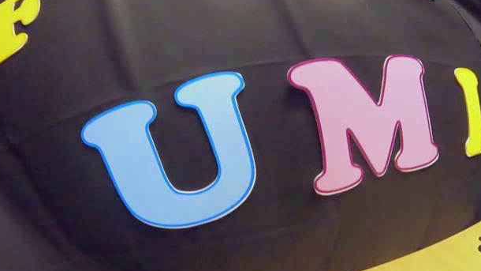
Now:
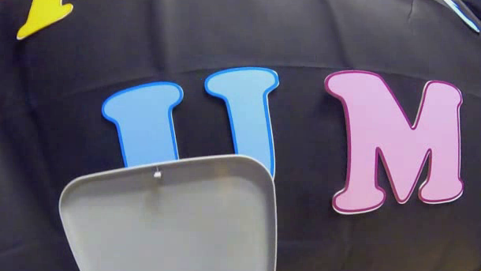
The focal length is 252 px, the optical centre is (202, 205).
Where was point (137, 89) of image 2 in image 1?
[111, 112]
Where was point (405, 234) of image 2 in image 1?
[390, 202]
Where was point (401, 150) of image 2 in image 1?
[371, 127]
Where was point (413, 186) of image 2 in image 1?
[388, 158]
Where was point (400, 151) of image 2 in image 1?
[370, 128]
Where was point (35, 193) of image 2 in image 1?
[34, 225]
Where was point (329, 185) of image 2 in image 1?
[308, 171]
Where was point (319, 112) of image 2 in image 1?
[287, 105]
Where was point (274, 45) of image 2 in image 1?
[233, 46]
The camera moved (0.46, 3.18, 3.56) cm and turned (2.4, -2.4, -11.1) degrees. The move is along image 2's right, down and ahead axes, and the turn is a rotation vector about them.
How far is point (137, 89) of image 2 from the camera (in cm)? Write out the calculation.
Match in image 1: (111, 112)
Lens distortion: too large to triangulate
Depth by eye ≈ 43.0 cm
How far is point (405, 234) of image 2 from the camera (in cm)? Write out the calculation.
Match in image 1: (390, 202)
Lens distortion: too large to triangulate
Depth by eye ≈ 44.9 cm
